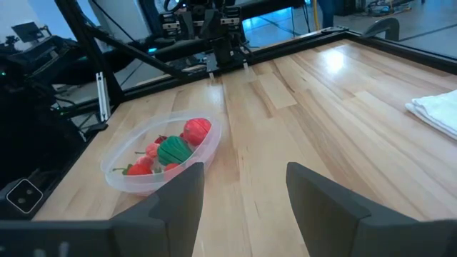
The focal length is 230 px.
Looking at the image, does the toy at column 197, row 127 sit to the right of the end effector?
no
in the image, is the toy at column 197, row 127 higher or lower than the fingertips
higher
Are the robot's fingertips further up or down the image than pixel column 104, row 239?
up
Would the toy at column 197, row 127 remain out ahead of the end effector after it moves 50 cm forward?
no
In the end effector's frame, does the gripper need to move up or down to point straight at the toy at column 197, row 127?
down
